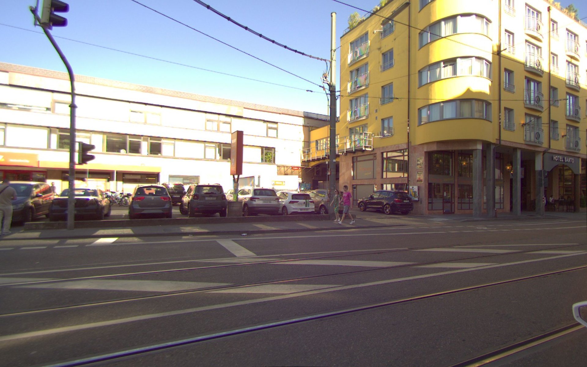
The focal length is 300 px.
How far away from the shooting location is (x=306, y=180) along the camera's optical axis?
38.1m

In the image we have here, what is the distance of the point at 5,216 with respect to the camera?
9658mm

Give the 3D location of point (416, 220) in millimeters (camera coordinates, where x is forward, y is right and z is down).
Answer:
(17431, 6976, 1956)

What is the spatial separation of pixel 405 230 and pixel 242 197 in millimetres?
8265

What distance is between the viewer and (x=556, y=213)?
80.6ft

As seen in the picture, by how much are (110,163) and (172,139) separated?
6432mm

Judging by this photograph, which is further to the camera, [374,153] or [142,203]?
[374,153]

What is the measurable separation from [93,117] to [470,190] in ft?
104

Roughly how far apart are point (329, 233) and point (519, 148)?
22.1m

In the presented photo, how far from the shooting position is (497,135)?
21.4m

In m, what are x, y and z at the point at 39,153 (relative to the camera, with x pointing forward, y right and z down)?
(25.31, -21.55, -2.64)

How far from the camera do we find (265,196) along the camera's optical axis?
610 inches

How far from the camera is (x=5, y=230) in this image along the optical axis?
9720 millimetres

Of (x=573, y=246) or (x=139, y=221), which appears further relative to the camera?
(x=139, y=221)

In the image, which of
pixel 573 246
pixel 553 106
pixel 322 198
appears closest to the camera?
pixel 573 246

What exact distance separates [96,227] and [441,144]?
67.4ft

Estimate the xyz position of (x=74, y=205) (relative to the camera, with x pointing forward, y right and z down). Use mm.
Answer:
(11678, -8582, 753)

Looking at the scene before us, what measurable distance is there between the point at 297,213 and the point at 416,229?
6.18 meters

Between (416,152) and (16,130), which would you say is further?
(16,130)

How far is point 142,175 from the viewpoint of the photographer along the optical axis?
1183 inches

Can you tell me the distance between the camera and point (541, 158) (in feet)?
81.3

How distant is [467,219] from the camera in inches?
741

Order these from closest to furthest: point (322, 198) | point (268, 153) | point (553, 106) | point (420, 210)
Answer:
1. point (322, 198)
2. point (420, 210)
3. point (553, 106)
4. point (268, 153)
